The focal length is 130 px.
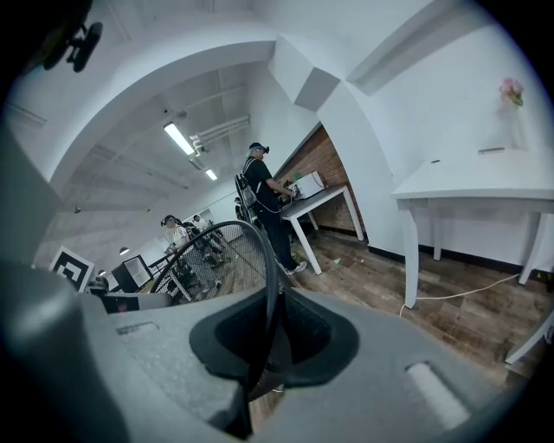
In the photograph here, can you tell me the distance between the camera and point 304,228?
291.2 cm

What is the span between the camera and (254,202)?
57.61 inches

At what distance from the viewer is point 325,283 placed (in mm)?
1158

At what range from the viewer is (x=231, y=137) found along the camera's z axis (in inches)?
127.42

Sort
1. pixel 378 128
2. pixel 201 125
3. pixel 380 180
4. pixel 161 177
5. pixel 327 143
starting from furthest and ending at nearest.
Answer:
1. pixel 161 177
2. pixel 201 125
3. pixel 327 143
4. pixel 380 180
5. pixel 378 128

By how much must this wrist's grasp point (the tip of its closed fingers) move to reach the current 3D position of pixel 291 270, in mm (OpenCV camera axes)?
(182, 590, 1471)

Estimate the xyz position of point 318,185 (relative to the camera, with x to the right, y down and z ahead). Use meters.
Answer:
(0.521, -0.427, 1.565)

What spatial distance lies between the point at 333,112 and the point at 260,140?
7.058ft

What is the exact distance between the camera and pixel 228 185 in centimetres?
512.6

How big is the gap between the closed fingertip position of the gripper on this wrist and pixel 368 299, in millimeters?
1085

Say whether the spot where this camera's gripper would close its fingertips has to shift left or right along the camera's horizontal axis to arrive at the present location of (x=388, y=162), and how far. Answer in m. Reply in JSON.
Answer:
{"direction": "right", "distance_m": 0.735}

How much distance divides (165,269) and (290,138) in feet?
6.36

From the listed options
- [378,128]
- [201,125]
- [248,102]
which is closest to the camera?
[378,128]

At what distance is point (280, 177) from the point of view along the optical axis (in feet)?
10.08

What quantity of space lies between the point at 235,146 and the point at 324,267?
14.056ft

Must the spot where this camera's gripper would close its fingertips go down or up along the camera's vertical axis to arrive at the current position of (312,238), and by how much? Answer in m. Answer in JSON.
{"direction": "down", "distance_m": 0.287}

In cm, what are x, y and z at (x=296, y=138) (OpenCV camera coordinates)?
(24.6, -105.5, 151.6)

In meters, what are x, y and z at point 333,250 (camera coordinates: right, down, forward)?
(0.738, 0.407, 1.607)

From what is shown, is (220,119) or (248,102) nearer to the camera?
(248,102)

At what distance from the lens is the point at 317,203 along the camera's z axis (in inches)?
49.39

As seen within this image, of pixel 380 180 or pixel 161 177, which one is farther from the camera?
pixel 161 177

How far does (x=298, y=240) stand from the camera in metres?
2.48

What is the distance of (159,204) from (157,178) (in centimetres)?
159.2

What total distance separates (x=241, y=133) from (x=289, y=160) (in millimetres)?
2163

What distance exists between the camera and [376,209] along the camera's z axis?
0.93m

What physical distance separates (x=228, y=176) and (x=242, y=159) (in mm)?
907

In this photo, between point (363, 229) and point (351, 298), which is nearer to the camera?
point (351, 298)
